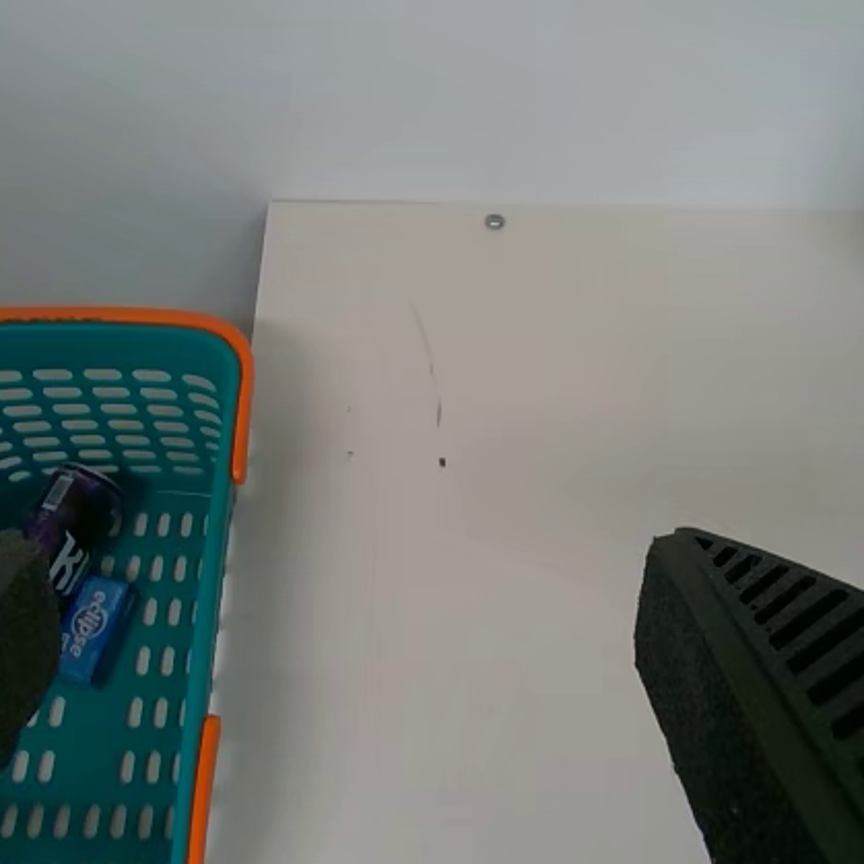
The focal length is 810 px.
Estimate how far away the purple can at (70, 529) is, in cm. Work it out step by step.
Actual size ≈ 5.2 cm
Edge pixels: (34, 508), (98, 546)
Apparent size = √((98 - 34)² + (546 - 508)²) = 74 px
Depth = focal length · actual size / apparent size = 810 · 5.2 / 74 = 56.9 cm
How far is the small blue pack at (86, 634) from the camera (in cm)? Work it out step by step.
Actual size ≈ 7.5 cm
Edge pixels: (65, 677), (114, 579)
Apparent size = √((114 - 65)² + (677 - 579)²) = 110 px
Depth = focal length · actual size / apparent size = 810 · 7.5 / 110 = 55.2 cm
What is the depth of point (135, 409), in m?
0.567
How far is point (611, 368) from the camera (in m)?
0.534
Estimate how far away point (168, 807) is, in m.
0.539
